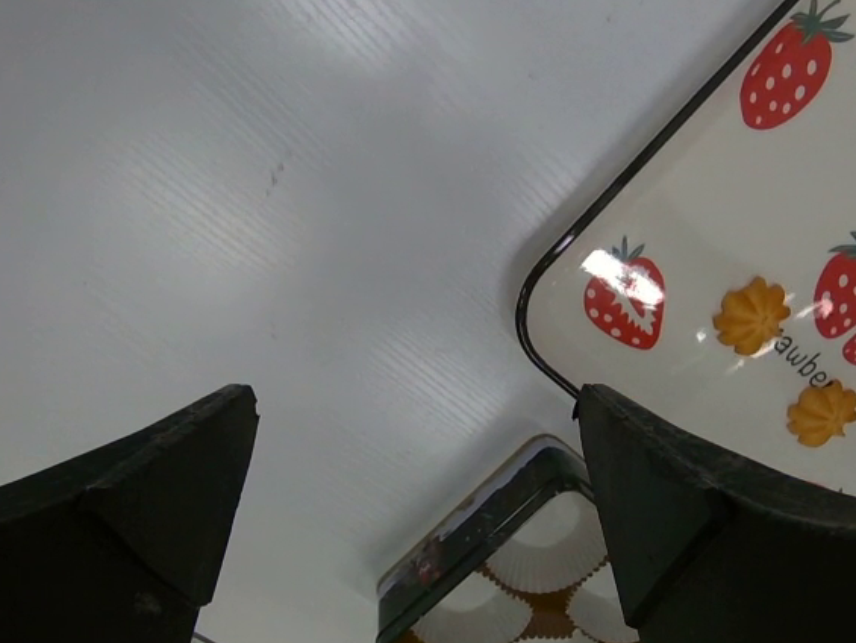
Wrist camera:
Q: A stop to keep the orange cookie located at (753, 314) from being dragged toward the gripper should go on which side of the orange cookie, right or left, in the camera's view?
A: left
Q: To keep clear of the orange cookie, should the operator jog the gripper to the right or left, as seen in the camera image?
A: left
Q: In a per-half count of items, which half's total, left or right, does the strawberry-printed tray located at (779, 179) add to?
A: right
